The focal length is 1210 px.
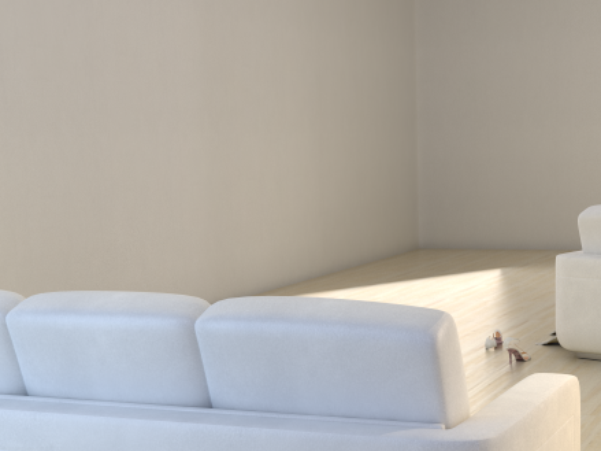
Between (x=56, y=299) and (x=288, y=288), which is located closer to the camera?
(x=56, y=299)

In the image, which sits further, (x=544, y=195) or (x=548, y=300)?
(x=544, y=195)

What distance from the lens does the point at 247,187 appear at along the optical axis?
32.4ft

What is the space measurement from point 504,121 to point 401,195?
4.47 feet

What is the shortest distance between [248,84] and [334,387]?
720 centimetres

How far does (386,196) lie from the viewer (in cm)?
1275

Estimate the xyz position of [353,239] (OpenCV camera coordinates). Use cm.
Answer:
(53, 14, 1193)

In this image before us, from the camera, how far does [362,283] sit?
34.7 ft

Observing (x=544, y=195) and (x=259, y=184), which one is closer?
(x=259, y=184)

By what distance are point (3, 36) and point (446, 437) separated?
16.9 feet

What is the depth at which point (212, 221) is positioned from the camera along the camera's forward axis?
9.37 m

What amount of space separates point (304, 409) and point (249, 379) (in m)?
0.16

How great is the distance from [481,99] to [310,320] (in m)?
10.7

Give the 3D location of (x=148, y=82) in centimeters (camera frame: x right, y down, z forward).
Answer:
(-105, -98, 856)

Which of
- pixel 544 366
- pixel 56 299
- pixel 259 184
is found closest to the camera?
pixel 56 299

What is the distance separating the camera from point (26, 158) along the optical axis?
24.0 ft

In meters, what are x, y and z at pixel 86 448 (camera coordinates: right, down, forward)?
(-0.54, 0.57, 3.08)

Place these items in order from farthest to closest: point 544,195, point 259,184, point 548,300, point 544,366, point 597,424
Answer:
1. point 544,195
2. point 259,184
3. point 548,300
4. point 544,366
5. point 597,424

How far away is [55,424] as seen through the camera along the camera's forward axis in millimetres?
3113

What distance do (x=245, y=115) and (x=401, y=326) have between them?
7201mm

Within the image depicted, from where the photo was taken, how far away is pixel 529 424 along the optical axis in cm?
291

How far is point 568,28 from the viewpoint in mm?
12818

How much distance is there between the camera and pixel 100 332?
10.2 ft
